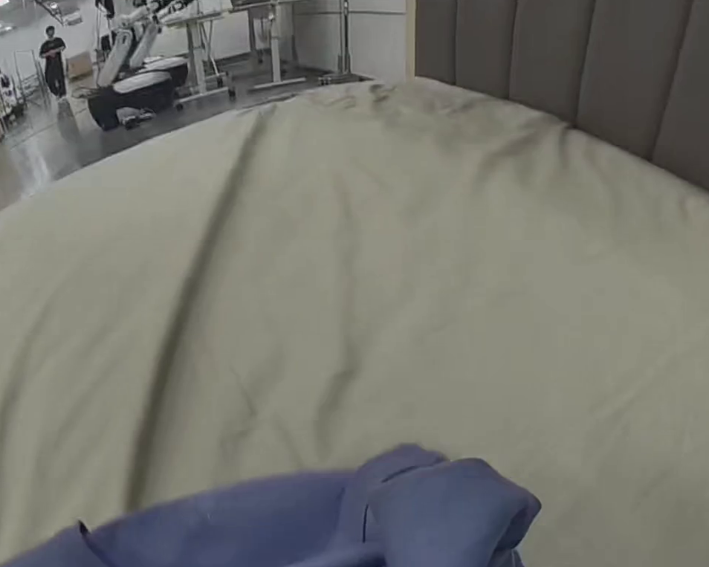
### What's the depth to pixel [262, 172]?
20.3 in or so.

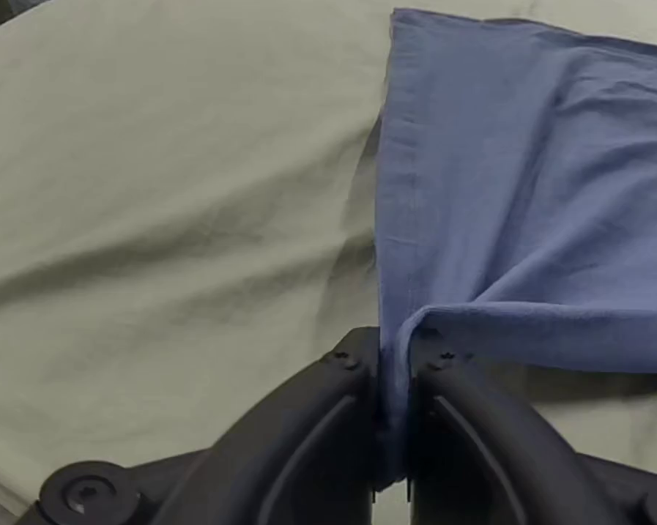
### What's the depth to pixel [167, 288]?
7.8 in or so.

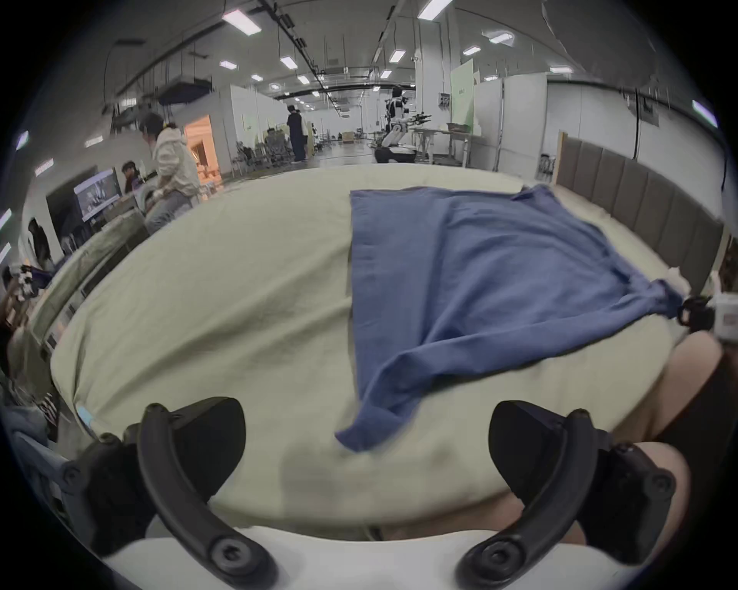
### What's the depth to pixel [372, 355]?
5.9 in or so.

